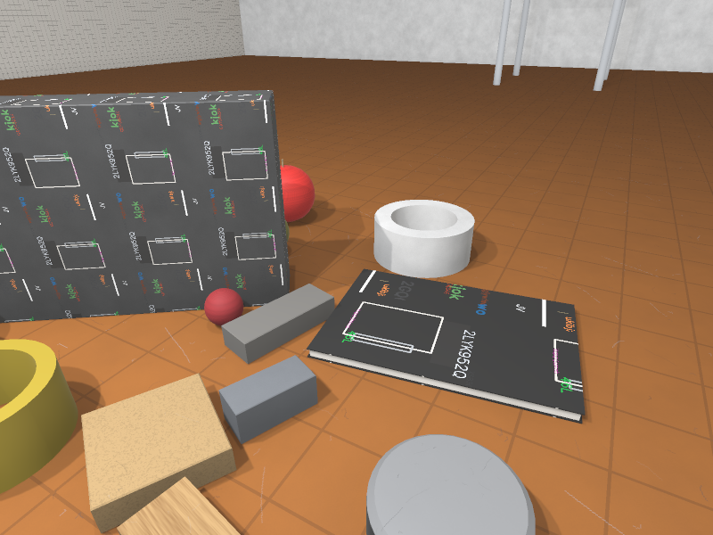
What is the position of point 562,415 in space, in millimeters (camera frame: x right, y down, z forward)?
(146, 105, 321)

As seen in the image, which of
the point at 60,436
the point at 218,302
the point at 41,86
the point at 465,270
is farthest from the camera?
the point at 41,86

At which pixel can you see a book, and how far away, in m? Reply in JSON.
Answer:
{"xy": [459, 341], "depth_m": 0.382}

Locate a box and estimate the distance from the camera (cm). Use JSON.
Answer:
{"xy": [151, 448], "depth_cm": 27.4}

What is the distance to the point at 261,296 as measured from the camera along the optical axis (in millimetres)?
443

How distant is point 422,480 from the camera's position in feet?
0.787

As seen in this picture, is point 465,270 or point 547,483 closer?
point 547,483

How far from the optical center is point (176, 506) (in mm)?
243

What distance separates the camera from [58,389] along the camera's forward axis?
29.9cm

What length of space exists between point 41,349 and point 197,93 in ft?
0.778

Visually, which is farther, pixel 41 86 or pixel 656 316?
pixel 41 86

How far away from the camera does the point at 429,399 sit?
338 millimetres

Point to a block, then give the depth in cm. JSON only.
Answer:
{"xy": [268, 398], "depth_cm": 30.2}

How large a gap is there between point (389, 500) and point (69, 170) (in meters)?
0.345

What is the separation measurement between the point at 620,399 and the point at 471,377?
110mm

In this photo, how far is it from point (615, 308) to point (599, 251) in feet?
0.416

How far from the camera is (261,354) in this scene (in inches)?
14.96

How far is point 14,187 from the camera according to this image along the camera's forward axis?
368 millimetres

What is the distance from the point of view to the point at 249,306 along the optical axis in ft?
1.466

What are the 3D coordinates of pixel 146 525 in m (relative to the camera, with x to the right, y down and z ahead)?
(-0.109, 0.134, 0.234)
